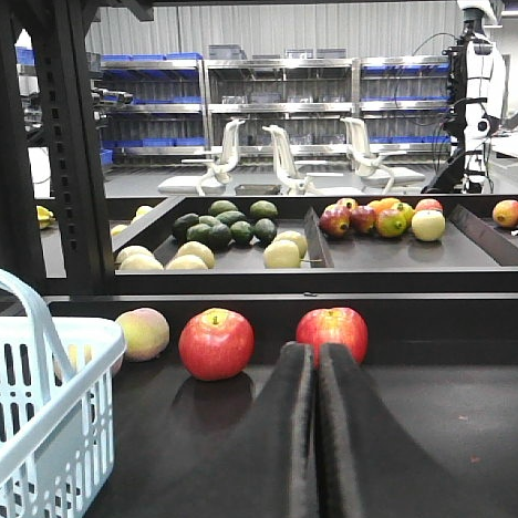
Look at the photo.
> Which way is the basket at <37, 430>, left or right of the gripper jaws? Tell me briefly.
With respect to the fingers, the basket at <37, 430> is located on the left.
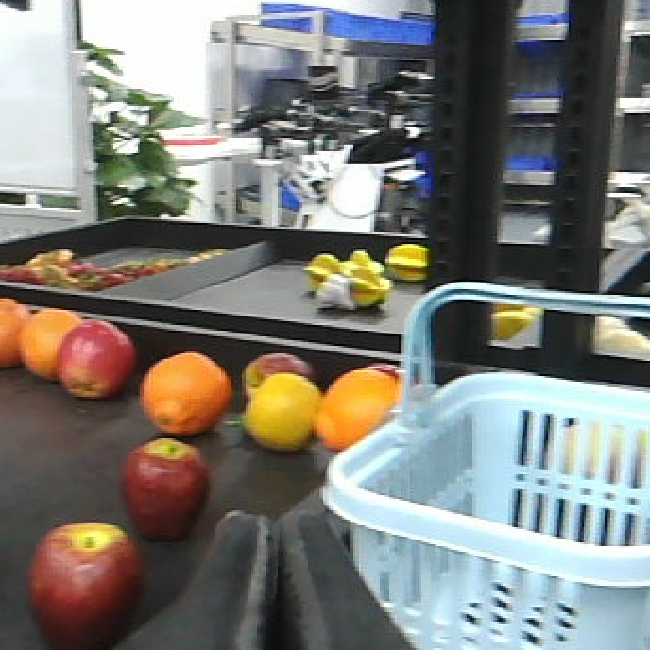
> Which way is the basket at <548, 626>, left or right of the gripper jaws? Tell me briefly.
With respect to the fingers, the basket at <548, 626> is located on the right.
